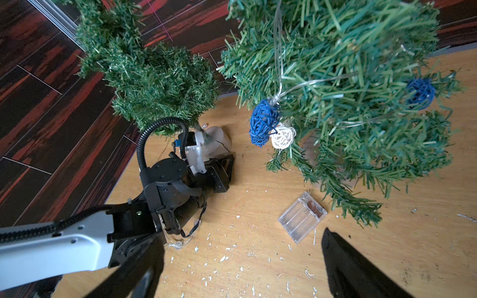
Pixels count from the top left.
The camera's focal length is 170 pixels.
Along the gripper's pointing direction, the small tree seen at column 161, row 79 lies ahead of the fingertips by 10.2 in.
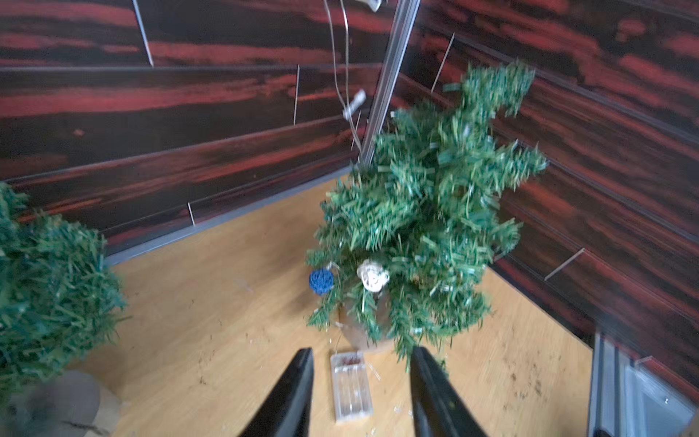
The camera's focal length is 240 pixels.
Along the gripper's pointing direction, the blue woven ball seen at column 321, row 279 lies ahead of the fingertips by 6.9 in.
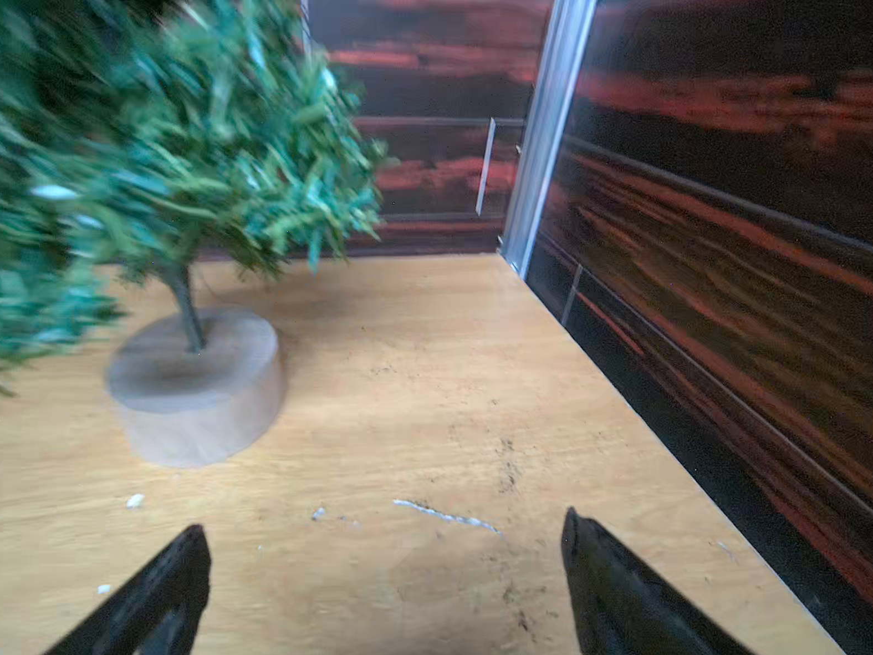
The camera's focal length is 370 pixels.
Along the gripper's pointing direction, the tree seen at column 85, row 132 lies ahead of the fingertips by 3.3 in.
